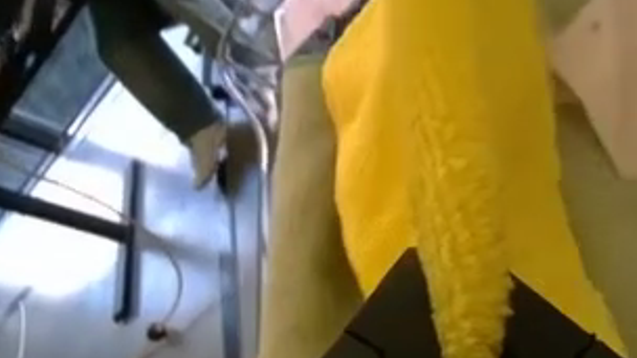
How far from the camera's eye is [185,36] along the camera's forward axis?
7.961 feet

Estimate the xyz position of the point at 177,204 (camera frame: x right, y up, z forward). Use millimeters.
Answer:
(-521, -92, 2600)

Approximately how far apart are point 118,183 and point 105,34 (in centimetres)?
100.2

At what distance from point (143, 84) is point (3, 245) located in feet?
7.84

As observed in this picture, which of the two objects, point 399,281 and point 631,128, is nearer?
point 399,281

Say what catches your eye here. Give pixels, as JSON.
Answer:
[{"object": "yellow towel", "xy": [445, 137]}]

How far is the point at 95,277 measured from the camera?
9.731 feet

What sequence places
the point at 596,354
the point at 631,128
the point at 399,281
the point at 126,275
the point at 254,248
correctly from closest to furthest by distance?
the point at 596,354 < the point at 399,281 < the point at 631,128 < the point at 254,248 < the point at 126,275

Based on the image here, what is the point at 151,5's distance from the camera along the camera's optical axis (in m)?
2.28

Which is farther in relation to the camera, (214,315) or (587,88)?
(214,315)

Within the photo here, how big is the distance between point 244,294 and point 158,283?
0.58 metres

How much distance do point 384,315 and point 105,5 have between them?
2.35 metres

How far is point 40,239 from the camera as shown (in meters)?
3.70

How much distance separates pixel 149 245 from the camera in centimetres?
265.4

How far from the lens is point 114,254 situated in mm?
2886

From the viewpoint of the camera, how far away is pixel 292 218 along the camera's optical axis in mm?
246

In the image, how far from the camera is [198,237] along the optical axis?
2371 mm

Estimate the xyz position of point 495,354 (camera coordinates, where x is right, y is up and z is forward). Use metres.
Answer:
(0.019, -0.019, 0.071)
